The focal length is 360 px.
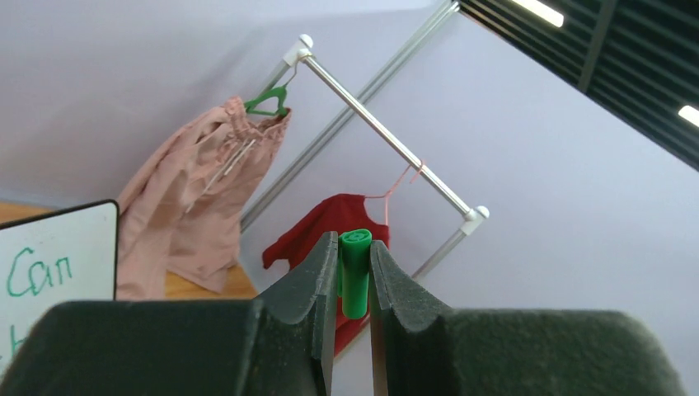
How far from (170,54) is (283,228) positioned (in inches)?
21.87

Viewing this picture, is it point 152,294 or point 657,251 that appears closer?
point 152,294

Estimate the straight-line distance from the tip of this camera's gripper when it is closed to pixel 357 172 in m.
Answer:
0.85

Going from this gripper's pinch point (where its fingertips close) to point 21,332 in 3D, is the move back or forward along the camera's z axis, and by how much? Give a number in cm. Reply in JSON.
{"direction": "forward", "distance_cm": 24.4}

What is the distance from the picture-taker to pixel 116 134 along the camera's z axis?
665 mm

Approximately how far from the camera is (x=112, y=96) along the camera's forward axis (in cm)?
61.3

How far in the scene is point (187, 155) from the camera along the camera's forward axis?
50.7 cm

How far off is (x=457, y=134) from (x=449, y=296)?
0.40 meters

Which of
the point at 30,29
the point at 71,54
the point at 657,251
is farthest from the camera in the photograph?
the point at 657,251

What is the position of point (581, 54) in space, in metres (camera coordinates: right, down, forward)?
(1.652, -1.079, 2.574)

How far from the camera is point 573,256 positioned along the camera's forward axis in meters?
0.75

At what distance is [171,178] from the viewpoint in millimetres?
506

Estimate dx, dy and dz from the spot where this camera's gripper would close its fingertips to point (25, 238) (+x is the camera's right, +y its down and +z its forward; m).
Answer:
(-0.354, 0.021, 0.228)

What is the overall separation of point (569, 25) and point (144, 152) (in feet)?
9.13

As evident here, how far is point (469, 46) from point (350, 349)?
843 millimetres

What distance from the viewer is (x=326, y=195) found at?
1.02 metres

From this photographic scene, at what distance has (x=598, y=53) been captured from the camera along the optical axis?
7.897 feet

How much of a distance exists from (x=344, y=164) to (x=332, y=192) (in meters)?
0.09

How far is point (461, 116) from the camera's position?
2.963 feet

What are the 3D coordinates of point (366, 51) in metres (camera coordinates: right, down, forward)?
(0.028, -0.390, 0.922)

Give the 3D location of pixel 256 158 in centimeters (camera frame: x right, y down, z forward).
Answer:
(-22.2, -9.6, 79.8)

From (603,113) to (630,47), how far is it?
194.9 centimetres

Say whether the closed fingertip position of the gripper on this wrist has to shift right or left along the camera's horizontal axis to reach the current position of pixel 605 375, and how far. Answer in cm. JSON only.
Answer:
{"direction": "right", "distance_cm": 2.3}

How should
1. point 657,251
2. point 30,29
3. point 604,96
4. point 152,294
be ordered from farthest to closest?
point 604,96, point 657,251, point 152,294, point 30,29

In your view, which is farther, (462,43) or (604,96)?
(604,96)

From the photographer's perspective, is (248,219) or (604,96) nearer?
(248,219)

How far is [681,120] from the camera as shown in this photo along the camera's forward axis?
2358 millimetres
